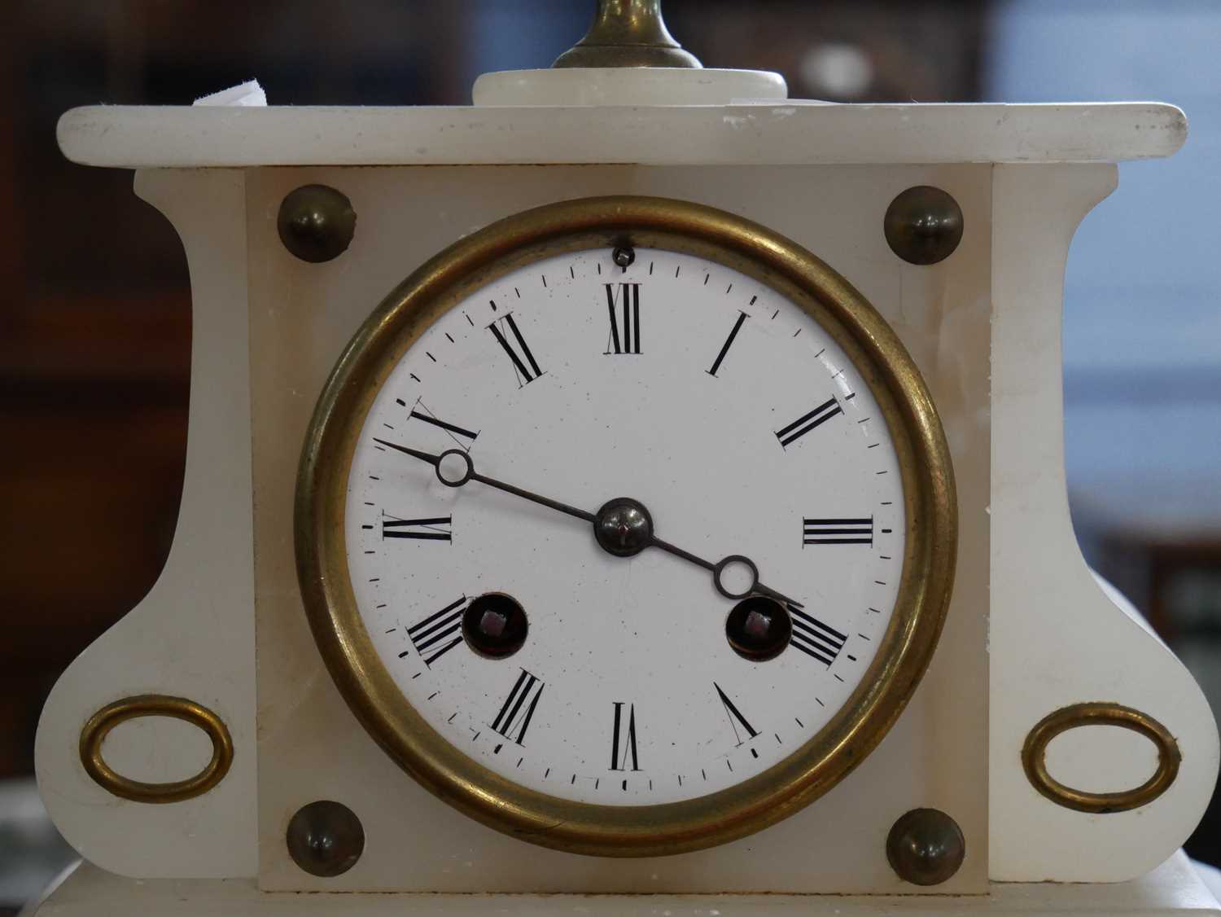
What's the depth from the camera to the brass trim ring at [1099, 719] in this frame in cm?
The brass trim ring at [1099, 719] lies at roughly 35.9 centimeters from the camera.
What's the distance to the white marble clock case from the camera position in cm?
The depth of the white marble clock case is 35.7 centimeters.
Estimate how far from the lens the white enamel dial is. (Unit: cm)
The white enamel dial lies at roughly 35.4 centimeters from the camera.
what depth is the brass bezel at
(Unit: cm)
From where the picture was taken, the brass bezel is about 35.2 centimeters away.
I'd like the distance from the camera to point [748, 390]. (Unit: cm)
Point [748, 390] appears at a camera distance of 35.2 centimeters.
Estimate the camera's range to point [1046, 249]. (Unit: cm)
Measured from the camera, point [1046, 249] is 35.9 centimeters away.
